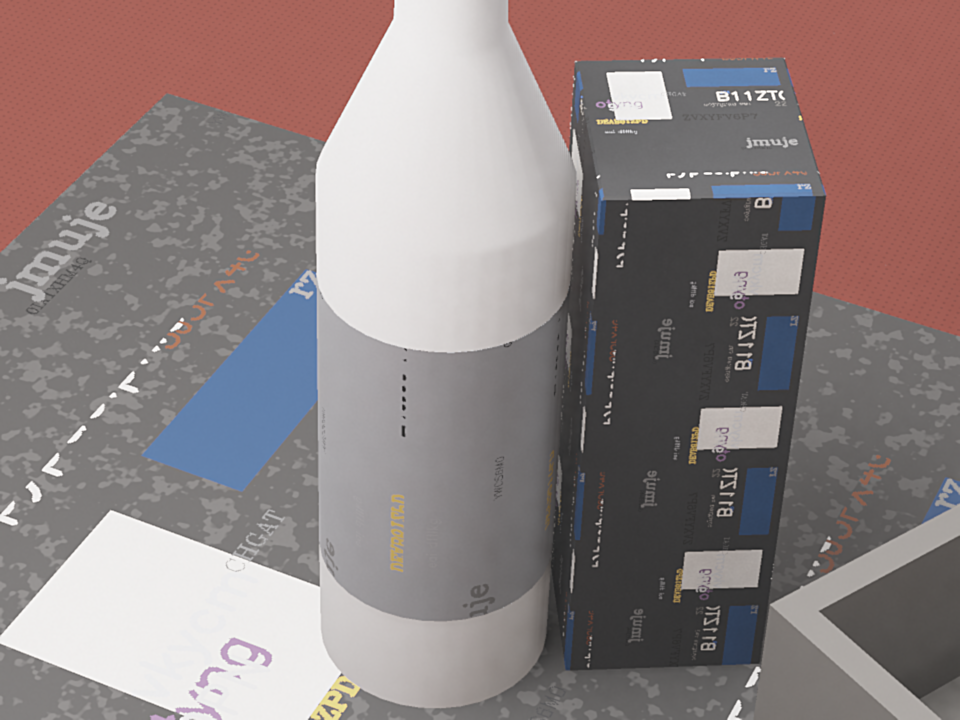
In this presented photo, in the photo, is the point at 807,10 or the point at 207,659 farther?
the point at 807,10

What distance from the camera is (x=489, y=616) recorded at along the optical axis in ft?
2.74

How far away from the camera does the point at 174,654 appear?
0.87 meters

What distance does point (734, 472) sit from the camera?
32.21 inches

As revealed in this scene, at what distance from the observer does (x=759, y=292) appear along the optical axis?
773 millimetres

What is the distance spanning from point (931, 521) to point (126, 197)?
0.39 meters

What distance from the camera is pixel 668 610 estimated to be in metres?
0.85

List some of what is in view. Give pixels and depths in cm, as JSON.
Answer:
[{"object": "box", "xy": [680, 356], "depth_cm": 78.6}]

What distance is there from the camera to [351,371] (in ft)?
2.56

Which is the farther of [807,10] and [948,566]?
[807,10]

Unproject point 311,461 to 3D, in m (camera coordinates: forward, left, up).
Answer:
(0.946, 0.061, -0.036)

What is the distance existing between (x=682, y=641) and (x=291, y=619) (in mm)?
132

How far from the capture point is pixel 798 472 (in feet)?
3.12

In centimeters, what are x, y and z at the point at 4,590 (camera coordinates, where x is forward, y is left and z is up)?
(89.1, 16.1, -7.8)

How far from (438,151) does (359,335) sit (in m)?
0.07

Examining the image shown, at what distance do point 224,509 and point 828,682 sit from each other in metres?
0.24

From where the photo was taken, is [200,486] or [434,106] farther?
[200,486]

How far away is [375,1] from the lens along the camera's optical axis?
2902 mm
